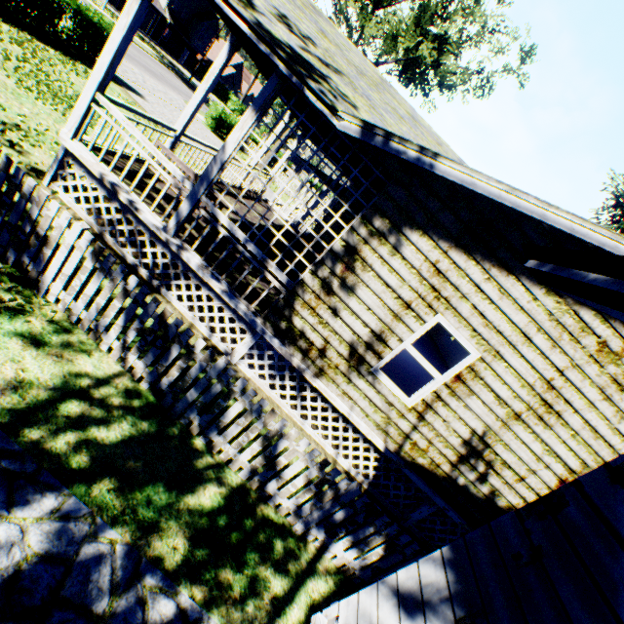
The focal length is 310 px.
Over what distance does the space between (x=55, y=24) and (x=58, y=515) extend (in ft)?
58.1

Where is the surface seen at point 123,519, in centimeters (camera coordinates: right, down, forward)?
(-197, 217, 326)

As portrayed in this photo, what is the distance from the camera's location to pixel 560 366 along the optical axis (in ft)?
16.9

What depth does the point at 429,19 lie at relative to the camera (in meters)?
21.2

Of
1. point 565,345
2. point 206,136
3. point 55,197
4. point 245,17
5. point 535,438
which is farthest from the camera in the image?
point 206,136

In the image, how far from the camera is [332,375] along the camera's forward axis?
5.98 meters

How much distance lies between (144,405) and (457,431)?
5326 mm

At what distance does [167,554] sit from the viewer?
10.9 feet

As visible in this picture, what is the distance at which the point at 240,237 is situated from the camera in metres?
5.67

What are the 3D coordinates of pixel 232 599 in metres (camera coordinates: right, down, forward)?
(-0.88, 3.18, 3.46)

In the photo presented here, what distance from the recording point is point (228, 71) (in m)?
59.1

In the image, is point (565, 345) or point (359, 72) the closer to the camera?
point (565, 345)

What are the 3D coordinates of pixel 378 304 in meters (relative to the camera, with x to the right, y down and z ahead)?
(1.17, -0.13, 5.46)

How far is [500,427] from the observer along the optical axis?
18.5 feet

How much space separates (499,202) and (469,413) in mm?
3646

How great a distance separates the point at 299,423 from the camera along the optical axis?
6.49 metres

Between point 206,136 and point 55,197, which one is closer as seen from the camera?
point 55,197

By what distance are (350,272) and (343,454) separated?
4.10 m

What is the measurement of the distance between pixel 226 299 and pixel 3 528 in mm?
3961

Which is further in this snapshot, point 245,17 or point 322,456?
point 322,456

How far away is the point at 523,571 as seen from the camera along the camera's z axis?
6.61ft

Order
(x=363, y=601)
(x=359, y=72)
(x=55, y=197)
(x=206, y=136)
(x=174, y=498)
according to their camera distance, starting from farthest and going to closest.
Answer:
(x=206, y=136) → (x=359, y=72) → (x=55, y=197) → (x=174, y=498) → (x=363, y=601)

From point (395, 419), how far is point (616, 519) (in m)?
4.22
